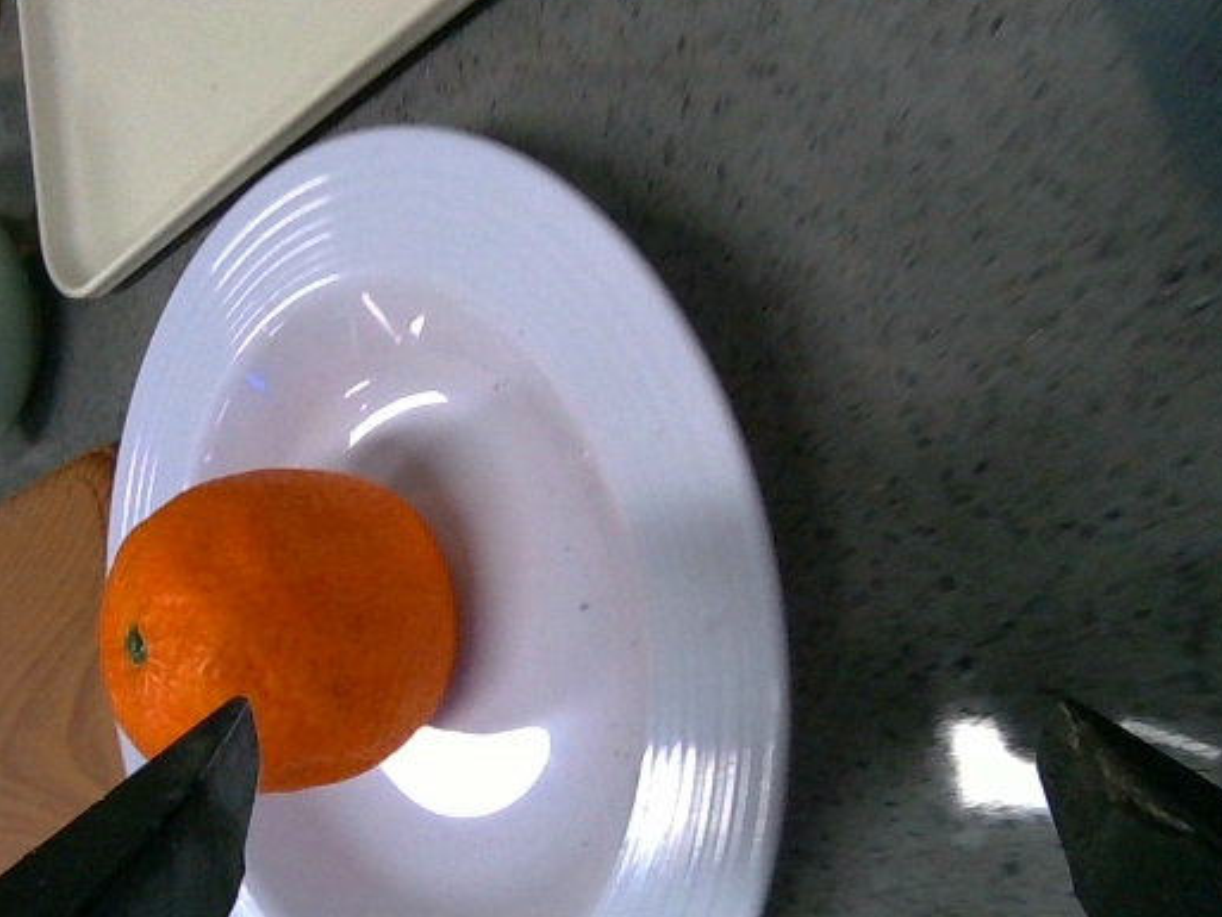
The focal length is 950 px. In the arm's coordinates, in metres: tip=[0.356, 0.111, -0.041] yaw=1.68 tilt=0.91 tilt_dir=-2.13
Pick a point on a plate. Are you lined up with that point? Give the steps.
Plate: at (706, 496)
Spot straight below the gripper: (926, 647)
Offset right in the picture ≈ -0.024 m
Offset up in the picture ≈ 0.025 m
Picture right, in the arm's axes = (cos(yaw), sin(yaw)) = (cos(1.68), sin(1.68)) = (-0.109, 0.994)
Picture up, in the arm's axes = (-sin(yaw), cos(yaw)) = (-0.994, -0.109)
Move = offset right × picture right + offset up × picture up = -0.024 × (-0.109, 0.994) + 0.025 × (-0.994, -0.109) = (-0.022, -0.027) m
Goal = tip + move = (0.356, 0.111) + (-0.022, -0.027) = (0.334, 0.084) m
Distance to move = √((-0.022)² + (-0.027)²) = 0.035 m
Lined up (within 0.02 m)? 0.035 ≥ 0.02, so no
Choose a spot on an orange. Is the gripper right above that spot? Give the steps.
Orange: at (277, 629)
Spot straight below the gripper: (926, 647)
Offset right in the picture ≈ -0.096 m
Offset up in the picture ≈ -0.002 m
Picture right, in the arm's axes = (cos(yaw), sin(yaw)) = (cos(1.68), sin(1.68)) = (-0.109, 0.994)
Picture up, in the arm's axes = (-sin(yaw), cos(yaw)) = (-0.994, -0.109)
Move = offset right × picture right + offset up × picture up = -0.096 × (-0.109, 0.994) + (-0.002) × (-0.994, -0.109) = (0.012, -0.095) m
Goal = tip + move = (0.356, 0.111) + (0.012, -0.095) = (0.368, 0.016) m
Distance to move = √(0.012² + (-0.095)²) = 0.096 m
Lined up (within 0.02 m)? 0.096 ≥ 0.02, so no
